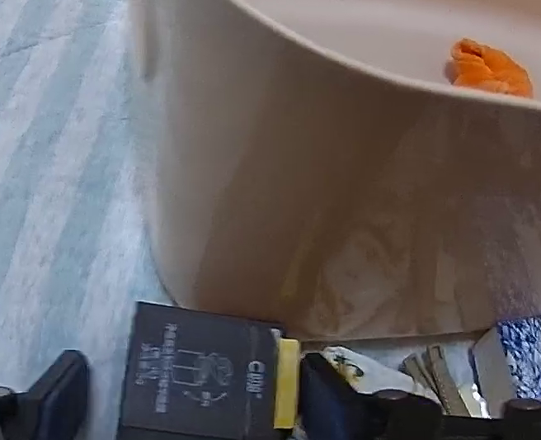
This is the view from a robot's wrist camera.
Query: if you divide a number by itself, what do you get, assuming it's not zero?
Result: Any nonzero number divided by itself is 1.
Query: Does the flat black box seen at 194,387 or the point at 157,235 sit farther from the camera?
Result: Looks like the point at 157,235.
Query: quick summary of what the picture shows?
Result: A close-up of a beige bin with an orange item inside, standing on a blue and white striped cloth, with a dark box and some small items in front and black gripper parts at the bottom edge.
Query: i need the depth for the point at 285,295
In mm, please.
Result: Approximately 149 millimeters.
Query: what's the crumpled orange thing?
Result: It looks like a small wadded-up piece of orange cloth or similar soft material.
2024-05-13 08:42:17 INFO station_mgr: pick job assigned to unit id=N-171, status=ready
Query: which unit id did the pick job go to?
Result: Unit N-171
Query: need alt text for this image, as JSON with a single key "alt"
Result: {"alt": "Wrist-camera view of a beige plastic bin on a striped cloth, with a dark printed box and other small items in front of it"}
